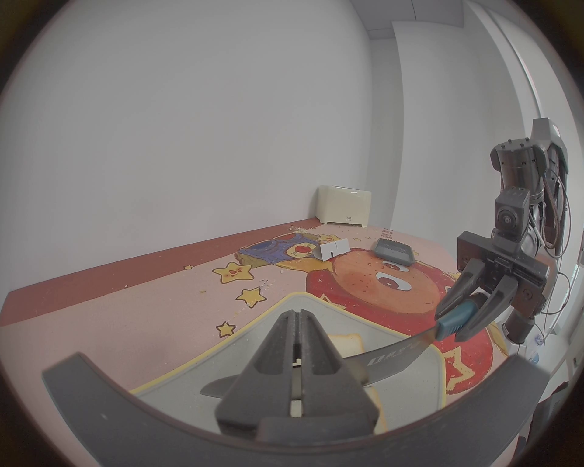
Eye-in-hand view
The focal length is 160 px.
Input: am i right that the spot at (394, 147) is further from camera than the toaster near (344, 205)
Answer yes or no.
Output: Yes
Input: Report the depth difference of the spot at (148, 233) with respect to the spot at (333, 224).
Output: -0.421 m
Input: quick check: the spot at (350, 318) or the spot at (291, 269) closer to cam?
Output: The spot at (350, 318)
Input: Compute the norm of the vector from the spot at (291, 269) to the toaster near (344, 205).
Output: 0.467 m
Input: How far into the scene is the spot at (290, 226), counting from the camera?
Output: 0.547 m
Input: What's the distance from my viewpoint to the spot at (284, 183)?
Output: 0.529 m
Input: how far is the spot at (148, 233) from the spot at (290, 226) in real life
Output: 0.409 m
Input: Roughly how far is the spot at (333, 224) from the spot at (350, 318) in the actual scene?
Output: 0.526 m
